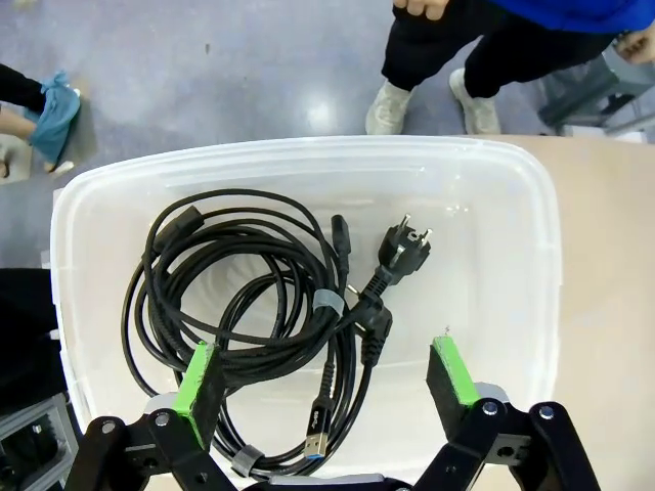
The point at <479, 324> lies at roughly 29.2 centimetres from the camera.
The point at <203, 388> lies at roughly 11.7 centimetres from the camera.
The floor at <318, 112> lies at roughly 119.1 centimetres from the camera.
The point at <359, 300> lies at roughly 26.4 centimetres from the camera.
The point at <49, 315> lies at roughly 82.7 centimetres from the camera.
